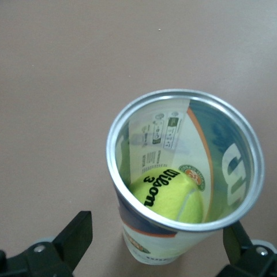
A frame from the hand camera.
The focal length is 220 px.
**Question:** Is the yellow-green tennis ball at [169, 197] within 0.044 m of the gripper's line of approach? Answer yes or no.
**Answer:** yes

